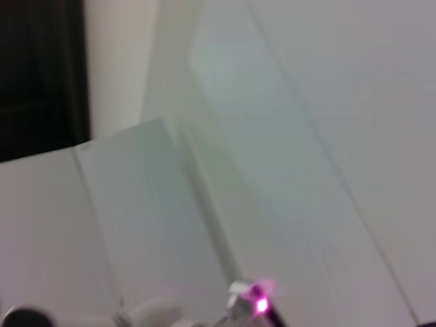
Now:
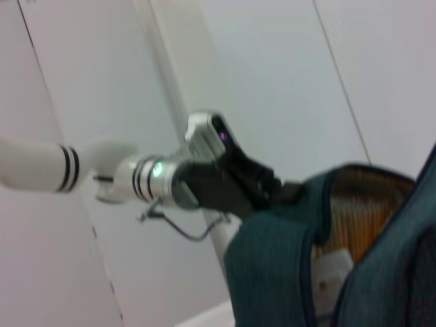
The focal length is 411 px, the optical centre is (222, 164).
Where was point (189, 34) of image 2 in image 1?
[229, 169]
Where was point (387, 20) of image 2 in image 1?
[406, 176]
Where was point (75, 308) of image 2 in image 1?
out of view
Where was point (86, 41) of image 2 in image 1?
[139, 177]
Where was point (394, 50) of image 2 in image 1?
[417, 202]
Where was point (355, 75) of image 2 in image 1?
[386, 220]
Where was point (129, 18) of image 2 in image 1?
[176, 153]
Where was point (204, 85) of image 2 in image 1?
[245, 214]
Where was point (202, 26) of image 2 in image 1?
[241, 164]
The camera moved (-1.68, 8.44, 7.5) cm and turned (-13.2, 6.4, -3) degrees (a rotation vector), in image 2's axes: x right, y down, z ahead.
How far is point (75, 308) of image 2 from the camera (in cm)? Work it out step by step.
Match in image 1: out of view, so can't triangulate
Depth by eye: about 147.0 cm
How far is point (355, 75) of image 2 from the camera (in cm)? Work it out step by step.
Match in image 1: (386, 220)
Lens distortion: small
Corrected for the turn = (386, 220) rotated by (13.2, -6.4, 3) degrees = (333, 131)
Shift in y = 131 - 75 = 56 px
Pixels from centre = 131 - 164 = -33 px
Depth = (focal length * move down - pixels from centre * move ahead) / shift = (411 * 8.44 - (-33) * 7.5) / 56 = (3468.84 - (-247.5)) / 56 = 3716.34 / 56 = 66.4 cm
